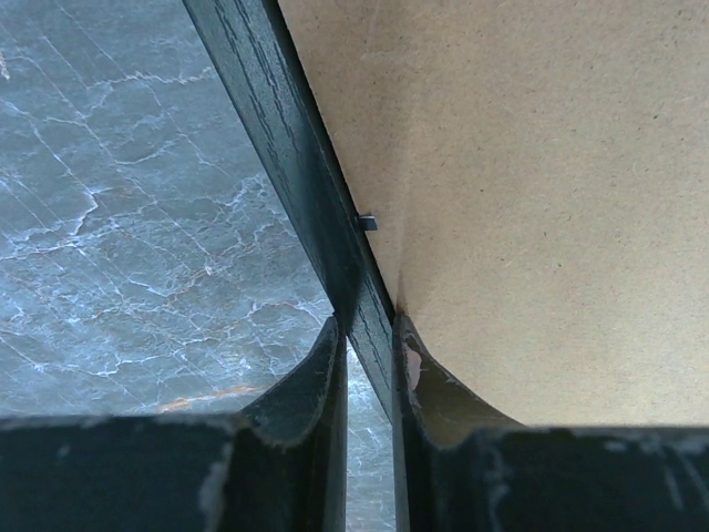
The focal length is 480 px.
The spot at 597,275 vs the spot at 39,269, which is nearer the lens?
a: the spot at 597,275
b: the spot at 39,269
a
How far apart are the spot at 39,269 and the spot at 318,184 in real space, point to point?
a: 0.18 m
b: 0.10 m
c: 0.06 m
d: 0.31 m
b
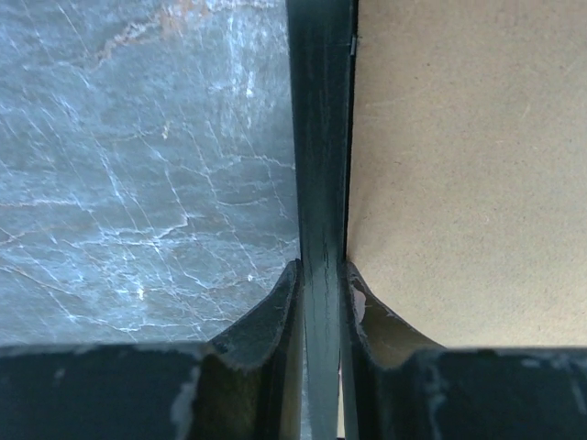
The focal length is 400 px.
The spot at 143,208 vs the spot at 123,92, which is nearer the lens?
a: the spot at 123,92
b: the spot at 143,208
a
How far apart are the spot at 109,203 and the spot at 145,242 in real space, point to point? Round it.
0.02 m
